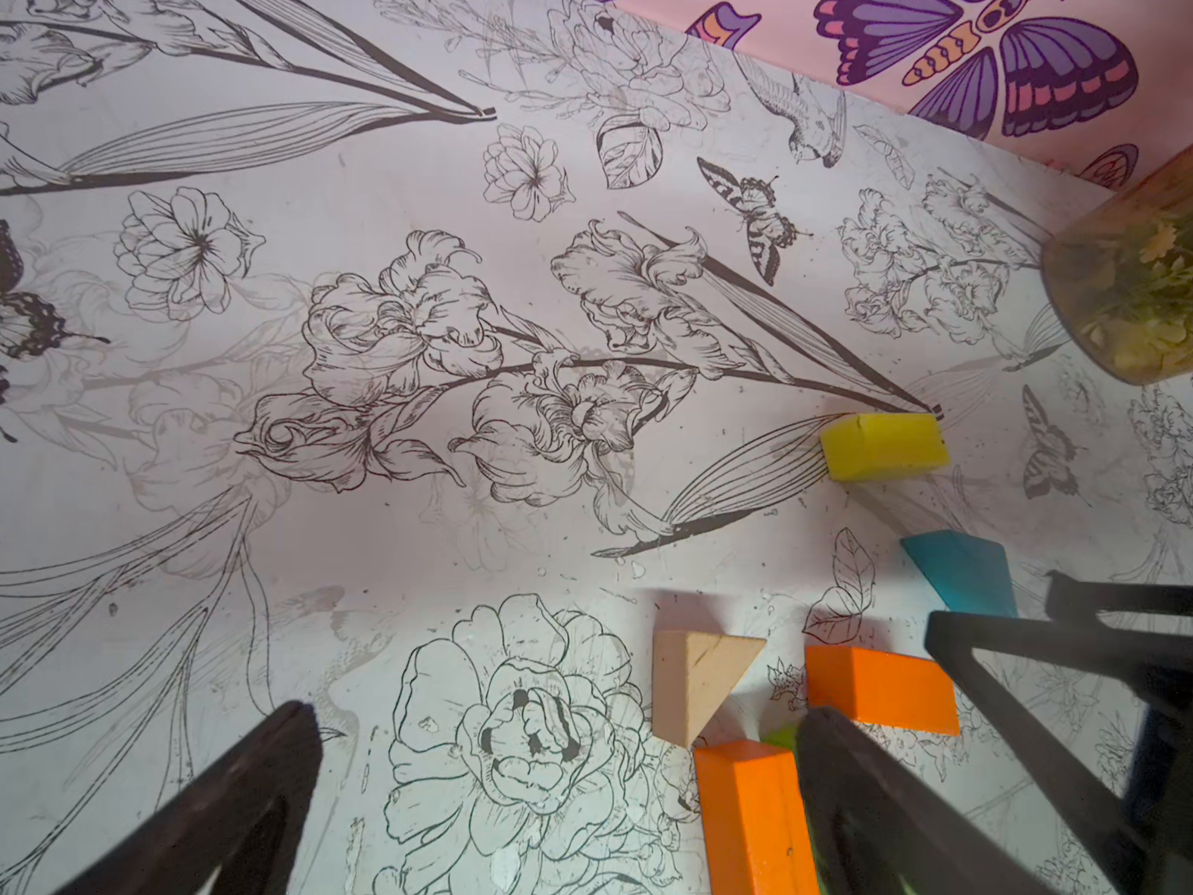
> If the picture were flipped upside down, would the yellow block at (876, 446) be above the orange block at (886, 689)?
A) no B) yes
A) no
> If pixel rows were numbered from the bottom of the photo upward, which of the orange block at (886, 689) or the yellow block at (876, 446) would sit on a lower-numbered row?
A) the orange block B) the yellow block
A) the orange block
